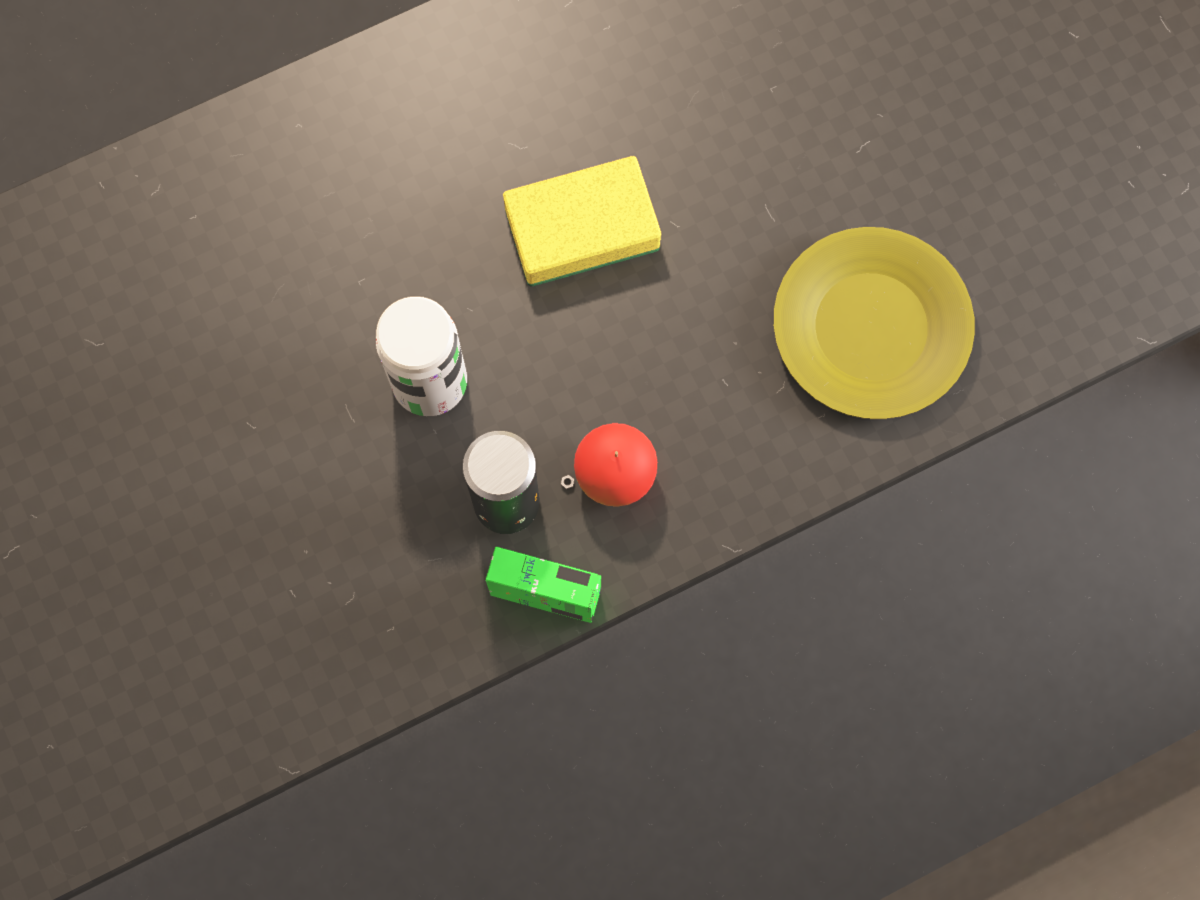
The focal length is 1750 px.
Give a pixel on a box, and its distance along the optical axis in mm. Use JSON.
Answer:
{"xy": [543, 584], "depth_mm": 1323}

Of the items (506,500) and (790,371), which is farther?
(790,371)

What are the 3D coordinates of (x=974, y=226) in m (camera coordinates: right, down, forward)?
(0.315, -0.188, 1.474)

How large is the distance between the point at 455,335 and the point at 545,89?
289 millimetres

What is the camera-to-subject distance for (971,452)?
2.40 meters

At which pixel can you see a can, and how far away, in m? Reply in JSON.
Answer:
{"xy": [502, 481], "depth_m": 1.281}

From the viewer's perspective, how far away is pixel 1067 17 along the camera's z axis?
1.52 meters

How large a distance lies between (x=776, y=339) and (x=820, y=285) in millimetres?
64

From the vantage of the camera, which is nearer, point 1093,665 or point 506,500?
point 506,500

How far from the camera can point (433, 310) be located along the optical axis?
4.308 ft

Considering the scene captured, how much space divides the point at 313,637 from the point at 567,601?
0.21 m

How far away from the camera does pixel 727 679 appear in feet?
7.61

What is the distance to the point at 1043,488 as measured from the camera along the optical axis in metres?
2.39

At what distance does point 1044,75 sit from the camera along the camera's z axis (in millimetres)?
1508

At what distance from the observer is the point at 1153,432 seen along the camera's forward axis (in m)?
2.41

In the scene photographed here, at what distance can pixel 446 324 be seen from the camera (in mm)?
1310

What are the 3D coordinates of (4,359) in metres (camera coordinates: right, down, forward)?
(-0.489, -0.074, 1.440)

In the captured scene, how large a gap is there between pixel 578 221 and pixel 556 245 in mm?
27

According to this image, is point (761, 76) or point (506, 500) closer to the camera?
point (506, 500)
